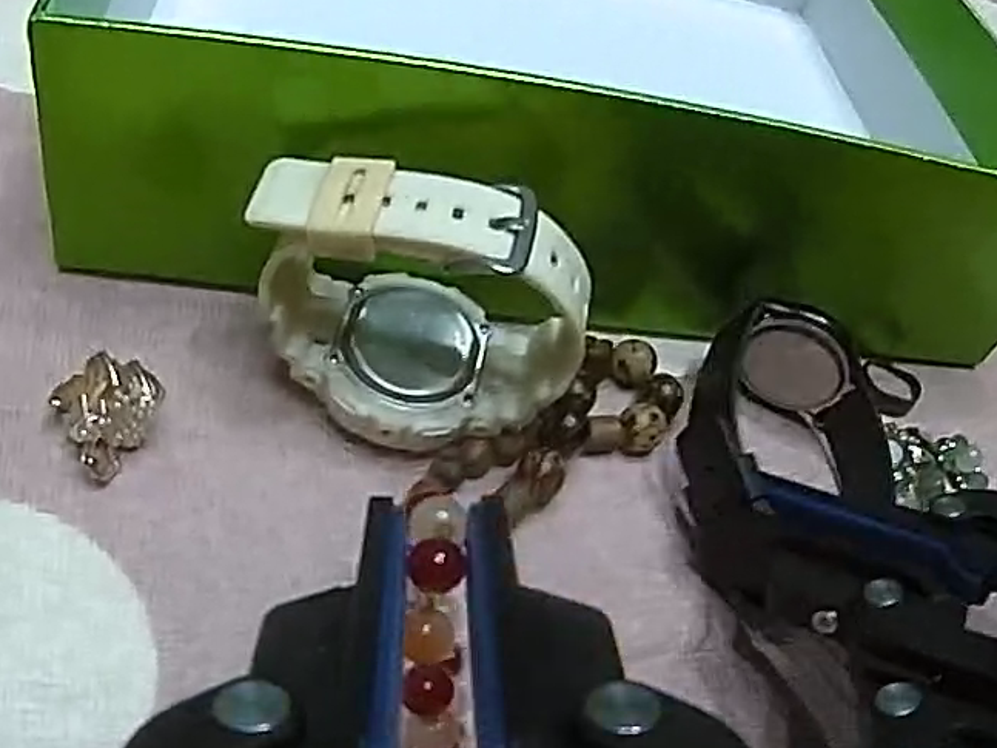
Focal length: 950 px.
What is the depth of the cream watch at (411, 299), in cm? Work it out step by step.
Actual size ≈ 5.8 cm
Edges: (393, 446), (427, 175)
Apparent size = √((427 − 393)² + (446 − 175)²) = 273 px
Distance from the camera = focal length × actual size / apparent size = 950 × 5.8 / 273 = 20.2 cm
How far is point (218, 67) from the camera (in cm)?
18.1
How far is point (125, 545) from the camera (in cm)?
18.1
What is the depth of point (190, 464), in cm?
19.7
